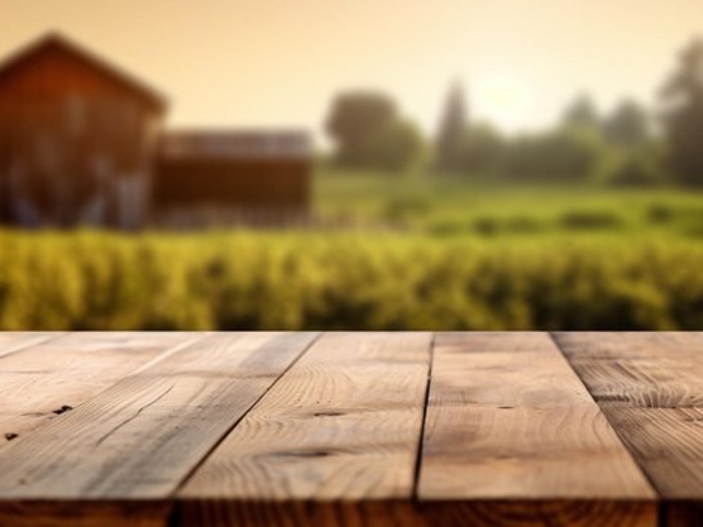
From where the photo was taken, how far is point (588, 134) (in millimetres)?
52743

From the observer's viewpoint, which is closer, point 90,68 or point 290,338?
point 290,338

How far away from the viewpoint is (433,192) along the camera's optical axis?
154 feet

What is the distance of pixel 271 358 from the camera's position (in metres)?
1.78

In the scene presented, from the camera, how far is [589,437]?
3.66 feet

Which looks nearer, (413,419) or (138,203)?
(413,419)

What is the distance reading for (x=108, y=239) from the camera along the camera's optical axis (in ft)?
37.6

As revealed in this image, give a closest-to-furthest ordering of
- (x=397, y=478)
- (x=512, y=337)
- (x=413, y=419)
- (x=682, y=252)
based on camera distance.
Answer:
(x=397, y=478) < (x=413, y=419) < (x=512, y=337) < (x=682, y=252)

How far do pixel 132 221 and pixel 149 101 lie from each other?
2.99 metres

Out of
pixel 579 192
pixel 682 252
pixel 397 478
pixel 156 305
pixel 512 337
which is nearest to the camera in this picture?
pixel 397 478

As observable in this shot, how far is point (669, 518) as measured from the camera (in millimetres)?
867

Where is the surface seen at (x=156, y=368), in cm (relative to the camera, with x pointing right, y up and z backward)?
(-32, -17, -165)

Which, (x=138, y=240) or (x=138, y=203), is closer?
(x=138, y=240)

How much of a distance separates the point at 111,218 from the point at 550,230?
12.2 metres

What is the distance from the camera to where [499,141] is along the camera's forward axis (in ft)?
184

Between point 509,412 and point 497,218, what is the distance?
29.8 m

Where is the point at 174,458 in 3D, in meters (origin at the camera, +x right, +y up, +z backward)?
(-0.18, -0.20, -1.02)

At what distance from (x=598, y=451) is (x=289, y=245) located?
365 inches

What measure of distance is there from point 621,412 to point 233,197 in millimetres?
25366

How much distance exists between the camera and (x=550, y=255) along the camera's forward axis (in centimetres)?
880

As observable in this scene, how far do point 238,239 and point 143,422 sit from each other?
928cm

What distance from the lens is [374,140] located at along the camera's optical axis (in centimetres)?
6368

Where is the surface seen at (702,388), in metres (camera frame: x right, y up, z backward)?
(0.52, -0.18, -1.46)
